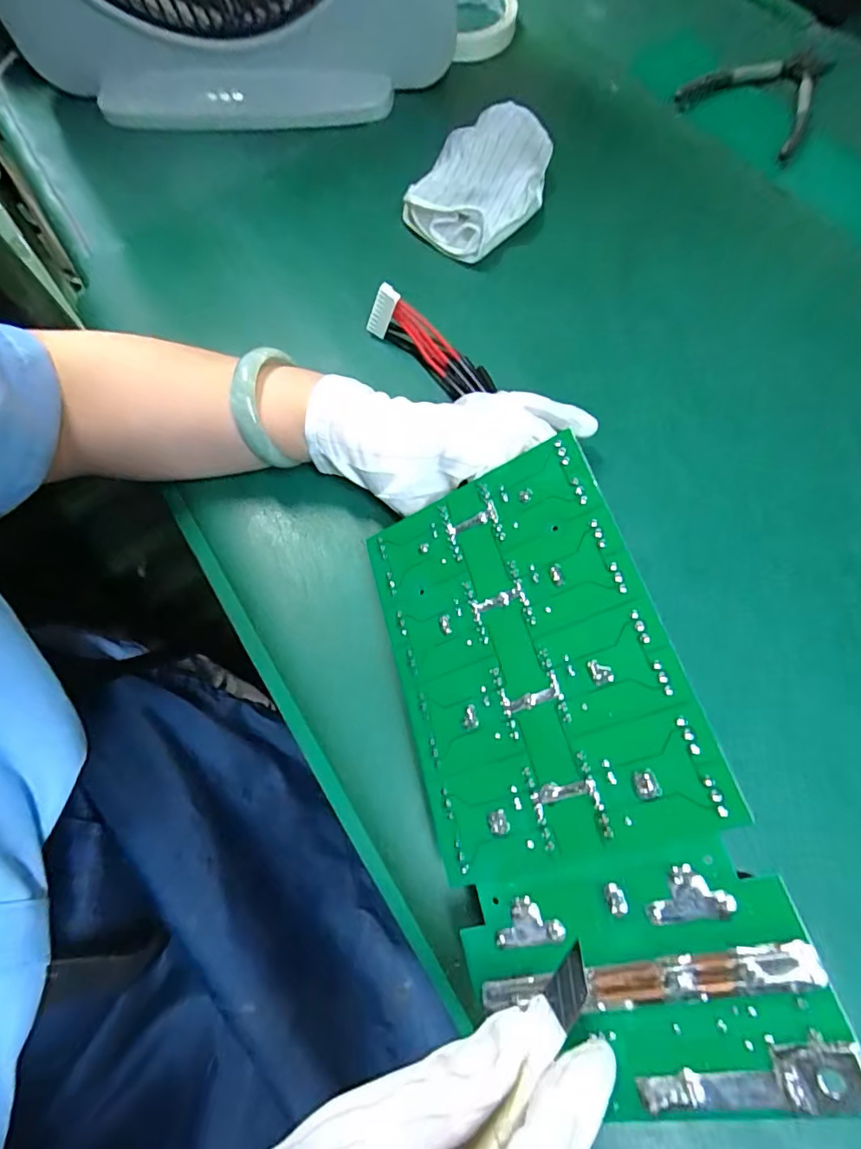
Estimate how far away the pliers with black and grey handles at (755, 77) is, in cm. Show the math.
Endpoints: (676, 90), (794, 156)
Real size: about 11.6 cm
Size in the image = sqrt((794 - 676)^2 + (156 - 90)^2) = 135 px
Focal length: about 520 px
Depth = focal length * real size / size in the image = 520 * 11.6 / 135 = 44.7 cm
